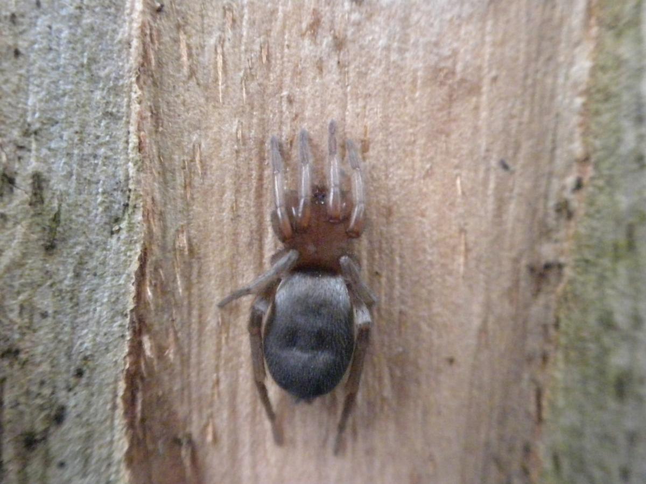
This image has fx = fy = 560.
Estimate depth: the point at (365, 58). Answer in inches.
1 in
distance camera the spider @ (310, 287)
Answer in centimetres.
3 cm
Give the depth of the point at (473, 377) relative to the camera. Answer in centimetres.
3 cm
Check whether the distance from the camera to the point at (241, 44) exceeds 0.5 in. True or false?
true
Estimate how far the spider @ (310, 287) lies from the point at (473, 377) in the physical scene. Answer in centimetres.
1 cm
